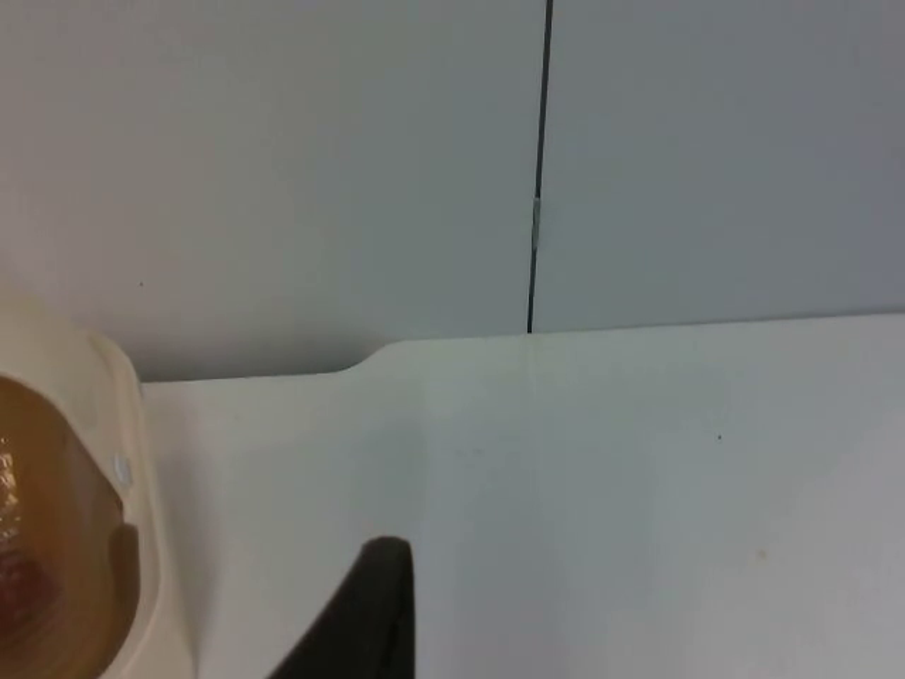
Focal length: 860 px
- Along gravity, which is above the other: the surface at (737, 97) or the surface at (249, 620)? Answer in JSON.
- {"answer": "surface at (737, 97)"}
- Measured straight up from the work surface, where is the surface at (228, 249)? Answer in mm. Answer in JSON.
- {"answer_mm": 110}
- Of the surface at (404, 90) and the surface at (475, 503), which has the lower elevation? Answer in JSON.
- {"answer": "surface at (475, 503)"}
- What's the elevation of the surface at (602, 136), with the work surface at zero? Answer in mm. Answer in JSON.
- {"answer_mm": 189}
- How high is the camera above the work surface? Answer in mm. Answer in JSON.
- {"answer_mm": 525}
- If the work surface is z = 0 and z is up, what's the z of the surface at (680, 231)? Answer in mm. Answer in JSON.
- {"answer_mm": 102}
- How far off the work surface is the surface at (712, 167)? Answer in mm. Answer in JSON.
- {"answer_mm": 158}
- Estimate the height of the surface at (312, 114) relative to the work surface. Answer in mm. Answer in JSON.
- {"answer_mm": 218}
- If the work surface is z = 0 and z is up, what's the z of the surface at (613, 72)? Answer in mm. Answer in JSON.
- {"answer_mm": 235}
